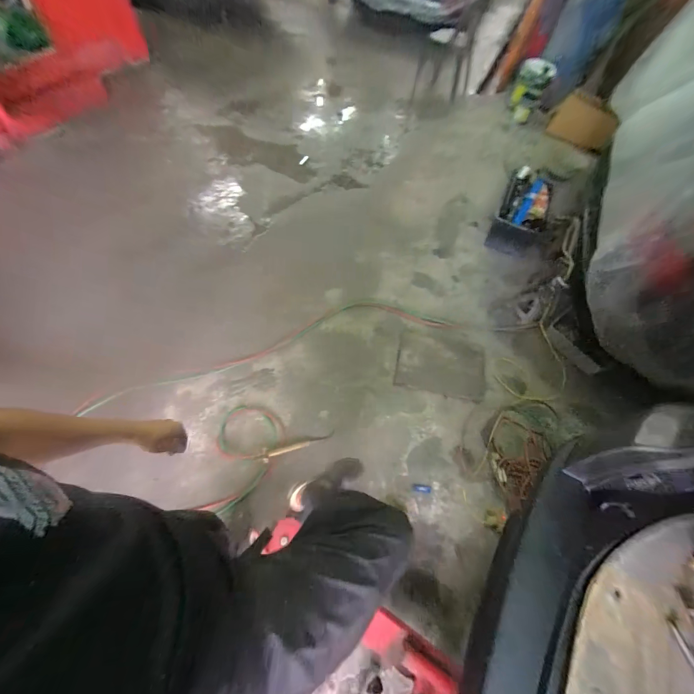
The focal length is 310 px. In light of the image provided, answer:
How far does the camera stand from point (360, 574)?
513 millimetres

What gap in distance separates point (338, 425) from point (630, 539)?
1020mm

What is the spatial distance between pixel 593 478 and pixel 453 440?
757 millimetres

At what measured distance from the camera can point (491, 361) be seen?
1.571m

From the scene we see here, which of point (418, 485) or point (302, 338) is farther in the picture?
point (302, 338)

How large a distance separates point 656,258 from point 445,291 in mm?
912

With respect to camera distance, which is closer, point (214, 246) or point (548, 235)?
point (548, 235)

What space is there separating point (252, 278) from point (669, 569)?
6.676ft

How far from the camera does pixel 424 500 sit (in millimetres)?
1252

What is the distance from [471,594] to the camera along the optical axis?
46.00 inches

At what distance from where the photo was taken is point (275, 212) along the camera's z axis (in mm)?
2338

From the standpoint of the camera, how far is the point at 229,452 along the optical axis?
1.299 meters

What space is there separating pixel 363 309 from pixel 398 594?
1.309 meters

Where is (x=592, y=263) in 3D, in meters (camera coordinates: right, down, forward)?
(1.006, -0.341, 1.263)

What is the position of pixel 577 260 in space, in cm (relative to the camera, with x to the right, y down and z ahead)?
(125.5, -47.3, 167.6)

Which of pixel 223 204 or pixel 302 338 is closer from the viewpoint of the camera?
pixel 302 338

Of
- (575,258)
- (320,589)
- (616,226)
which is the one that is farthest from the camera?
(575,258)

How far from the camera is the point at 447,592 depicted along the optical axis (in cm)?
119.8

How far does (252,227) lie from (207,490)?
1.609 m

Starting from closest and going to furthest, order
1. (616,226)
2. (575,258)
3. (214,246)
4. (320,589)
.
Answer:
1. (320,589)
2. (616,226)
3. (575,258)
4. (214,246)

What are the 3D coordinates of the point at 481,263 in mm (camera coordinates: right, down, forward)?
(813, -505, 1863)

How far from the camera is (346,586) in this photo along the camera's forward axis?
50.0cm

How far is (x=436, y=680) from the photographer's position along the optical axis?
84.0 cm
